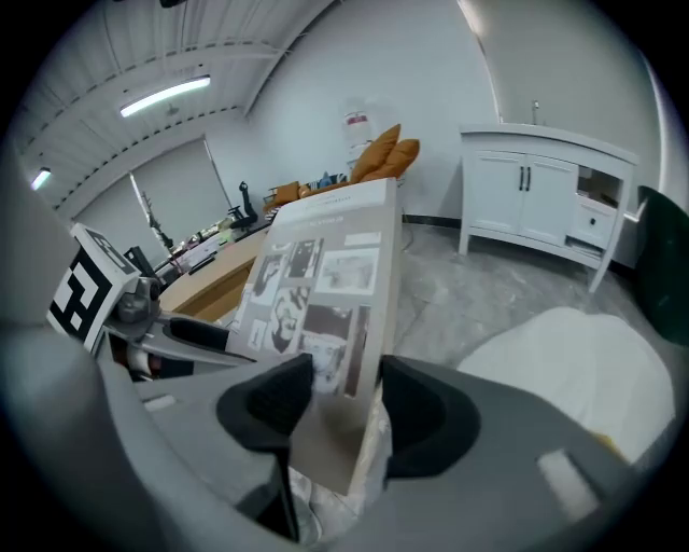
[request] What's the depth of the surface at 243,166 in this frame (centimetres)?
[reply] 198.1 centimetres.
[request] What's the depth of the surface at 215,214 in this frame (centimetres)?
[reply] 273.4 centimetres.
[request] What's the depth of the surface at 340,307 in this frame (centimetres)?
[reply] 11.1 centimetres.
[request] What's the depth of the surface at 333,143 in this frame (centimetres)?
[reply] 135.9 centimetres.
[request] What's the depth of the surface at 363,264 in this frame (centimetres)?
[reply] 11.6 centimetres.
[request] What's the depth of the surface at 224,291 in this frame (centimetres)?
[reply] 56.6 centimetres.
